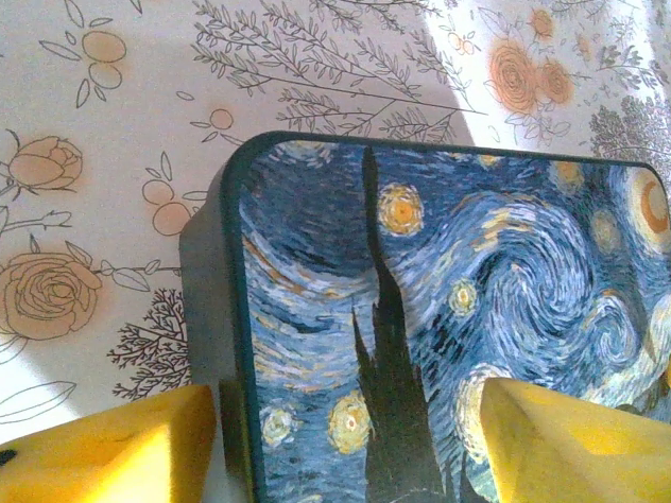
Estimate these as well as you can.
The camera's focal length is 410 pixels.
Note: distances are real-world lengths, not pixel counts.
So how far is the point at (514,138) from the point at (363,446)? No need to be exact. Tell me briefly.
Looks like 21 cm.

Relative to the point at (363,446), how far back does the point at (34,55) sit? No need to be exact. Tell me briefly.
Roughly 4 cm.

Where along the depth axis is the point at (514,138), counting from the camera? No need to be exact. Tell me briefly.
24 cm.

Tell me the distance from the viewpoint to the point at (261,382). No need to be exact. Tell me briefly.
Maybe 8 cm.

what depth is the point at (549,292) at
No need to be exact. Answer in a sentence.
I'd estimate 12 cm.

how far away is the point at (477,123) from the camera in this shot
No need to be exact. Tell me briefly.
About 22 cm from the camera.

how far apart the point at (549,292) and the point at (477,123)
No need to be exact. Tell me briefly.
Somewhere around 13 cm.

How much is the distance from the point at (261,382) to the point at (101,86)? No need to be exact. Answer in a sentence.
I'd say 12 cm.

